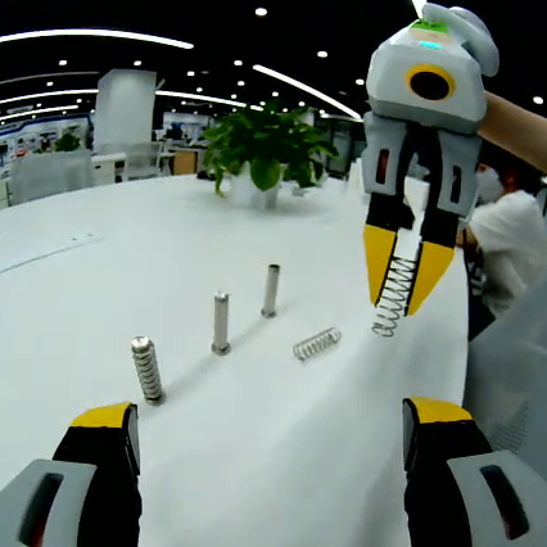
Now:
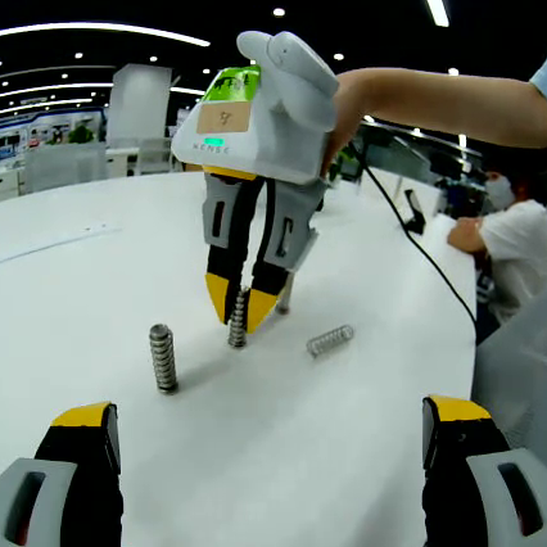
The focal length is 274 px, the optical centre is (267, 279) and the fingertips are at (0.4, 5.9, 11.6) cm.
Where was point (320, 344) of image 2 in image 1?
[307, 348]
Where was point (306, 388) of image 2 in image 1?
[294, 393]
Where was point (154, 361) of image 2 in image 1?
[139, 373]
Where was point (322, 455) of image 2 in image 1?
[312, 460]
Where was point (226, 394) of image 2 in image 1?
[213, 402]
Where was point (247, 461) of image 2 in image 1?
[236, 469]
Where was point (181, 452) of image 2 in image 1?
[170, 461]
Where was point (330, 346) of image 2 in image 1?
[317, 350]
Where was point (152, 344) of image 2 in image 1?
[135, 357]
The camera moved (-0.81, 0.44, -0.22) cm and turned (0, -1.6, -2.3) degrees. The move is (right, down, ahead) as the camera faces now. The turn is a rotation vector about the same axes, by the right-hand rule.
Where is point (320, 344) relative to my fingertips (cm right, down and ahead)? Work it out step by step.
Same point in image 1: (307, 348)
Lens distortion: small
Without the rotation = (307, 348) rotated by (0, 1.6, 2.3) degrees = (312, 350)
Shift in x = 312 - 320 = -8 px, too small to triangulate
Estimated depth ≈ 24.6 cm
Right of the camera ≈ 5.0 cm
Down from the camera ≈ 6.1 cm
Offset = (right, down, depth) - fingertips = (5.0, 6.1, 24.6) - (0.4, 5.9, 11.6) = (4.6, 0.2, 13.0) cm
Between the fingers? no
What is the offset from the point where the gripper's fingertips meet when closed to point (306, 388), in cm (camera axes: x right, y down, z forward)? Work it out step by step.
Same point in image 1: (294, 393)
Lens distortion: small
Without the rotation = (294, 393) rotated by (0, 1.6, 2.3) degrees = (297, 394)
Shift in x = 297 - 306 = -9 px, too small to triangulate
Estimated depth ≈ 20.8 cm
Right of the camera ≈ 3.2 cm
Down from the camera ≈ 8.9 cm
Offset = (right, down, depth) - fingertips = (3.2, 8.9, 20.8) - (0.4, 5.9, 11.6) = (2.8, 3.0, 9.2) cm
Between the fingers? no
